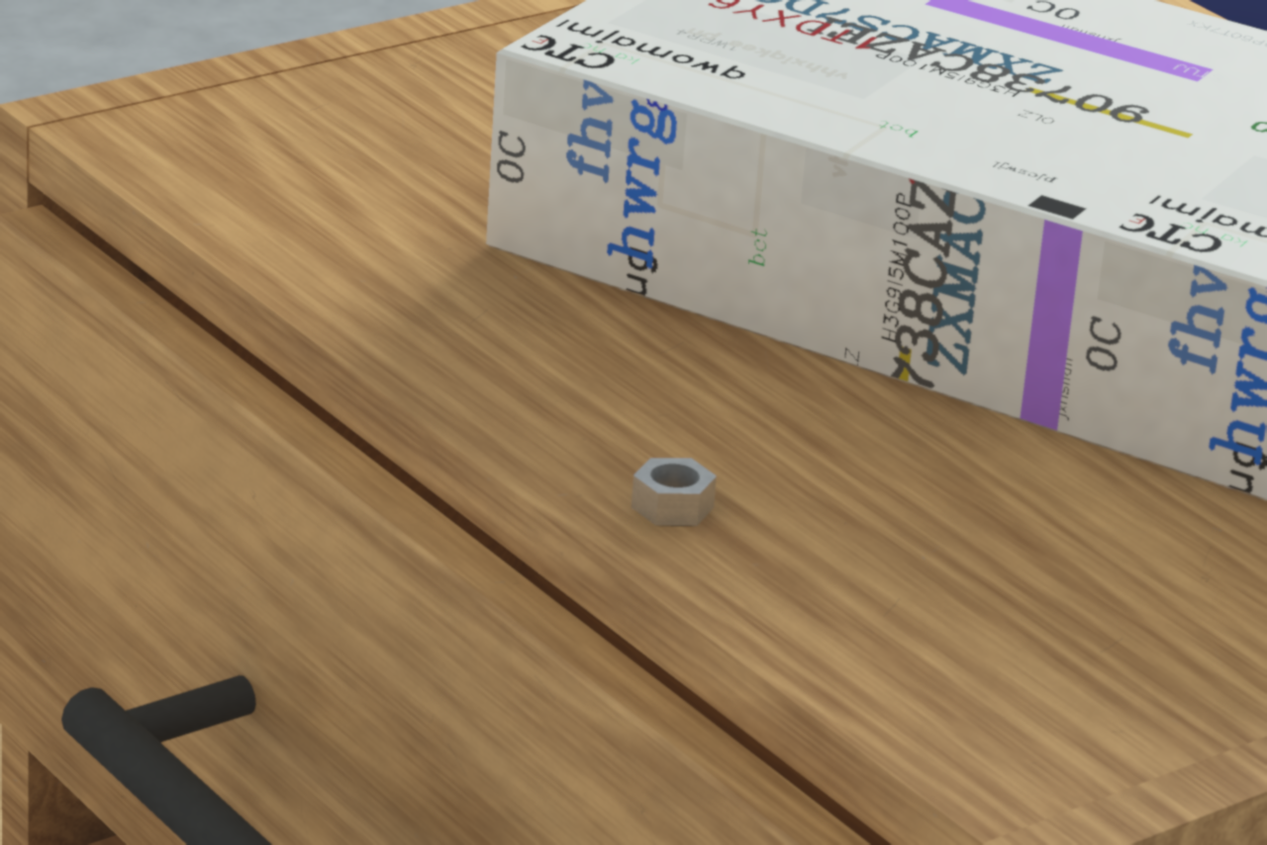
> Give the 3D distance separating the surface at 852,89 and the nut at 673,492.
(a) 5.9 centimeters
(b) 11.0 centimeters
(c) 3.1 centimeters
(d) 20.5 centimeters
b
> Depth to the nut at 673,492, please.
(a) 75.0 centimeters
(b) 142.2 centimeters
a
> What depth does the camera see the surface at 1077,324 at?
(a) 47.6 centimeters
(b) 210.2 centimeters
(c) 78.1 centimeters
(d) 128.1 centimeters
c
> In this picture, how far from the camera is the surface at 396,589?
(a) 50.8 centimeters
(b) 77.8 centimeters
b
> Depth estimate for the surface at 852,89, please.
(a) 342.4 centimeters
(b) 82.0 centimeters
(c) 167.6 centimeters
b
